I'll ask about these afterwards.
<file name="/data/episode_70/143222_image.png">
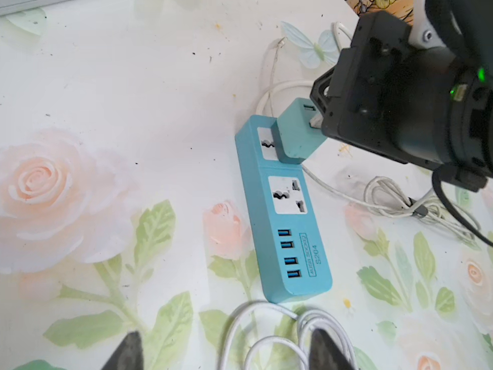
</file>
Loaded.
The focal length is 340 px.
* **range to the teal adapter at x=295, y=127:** 29.7 cm
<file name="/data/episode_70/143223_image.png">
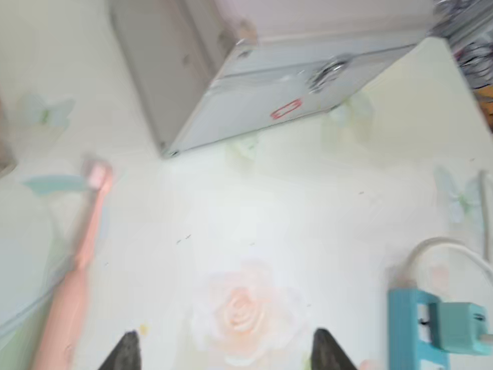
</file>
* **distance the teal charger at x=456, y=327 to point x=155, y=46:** 37.4 cm
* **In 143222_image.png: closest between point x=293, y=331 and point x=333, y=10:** Point x=293, y=331
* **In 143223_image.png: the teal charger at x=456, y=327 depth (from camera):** 34.8 cm
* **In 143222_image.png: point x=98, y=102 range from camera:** 29.5 cm
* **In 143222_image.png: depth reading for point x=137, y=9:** 36.6 cm
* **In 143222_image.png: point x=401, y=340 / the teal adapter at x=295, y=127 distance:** 21.4 cm
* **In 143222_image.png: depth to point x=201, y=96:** 35.3 cm
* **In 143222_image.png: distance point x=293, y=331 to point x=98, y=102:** 25.1 cm
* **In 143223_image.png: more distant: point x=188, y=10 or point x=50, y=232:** Point x=50, y=232
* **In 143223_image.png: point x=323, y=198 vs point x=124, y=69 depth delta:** 7.1 cm
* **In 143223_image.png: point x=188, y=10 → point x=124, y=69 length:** 14.4 cm
